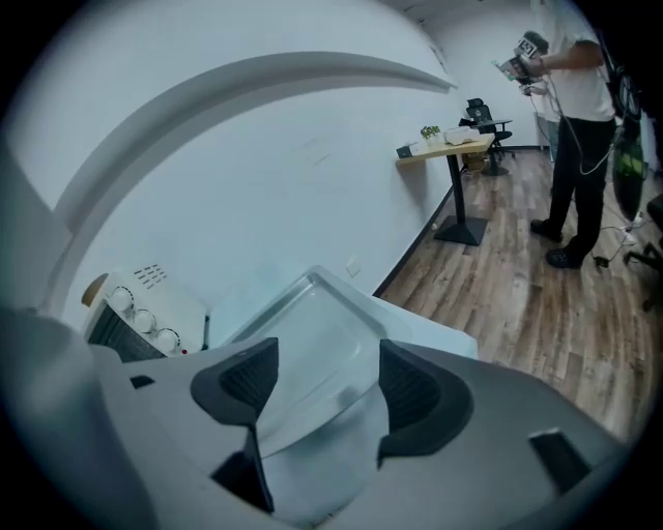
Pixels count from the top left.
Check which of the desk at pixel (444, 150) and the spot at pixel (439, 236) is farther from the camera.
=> That would be the spot at pixel (439, 236).
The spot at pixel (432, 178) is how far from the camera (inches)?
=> 43.0 in, roughly.
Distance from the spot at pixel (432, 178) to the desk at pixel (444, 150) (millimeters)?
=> About 520 mm.
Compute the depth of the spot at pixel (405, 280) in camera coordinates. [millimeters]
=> Close to 1006 mm.
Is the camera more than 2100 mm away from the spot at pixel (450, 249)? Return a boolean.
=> False
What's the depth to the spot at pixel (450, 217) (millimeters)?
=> Estimated at 1184 mm.
